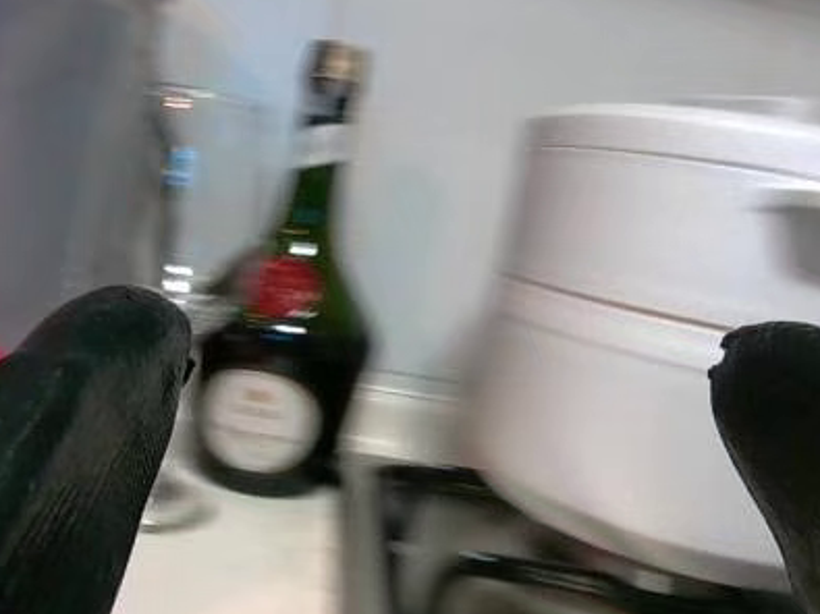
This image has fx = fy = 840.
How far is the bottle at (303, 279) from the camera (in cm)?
45.8
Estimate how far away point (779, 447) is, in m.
0.088
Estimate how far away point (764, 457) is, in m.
0.091
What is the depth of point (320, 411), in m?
0.447
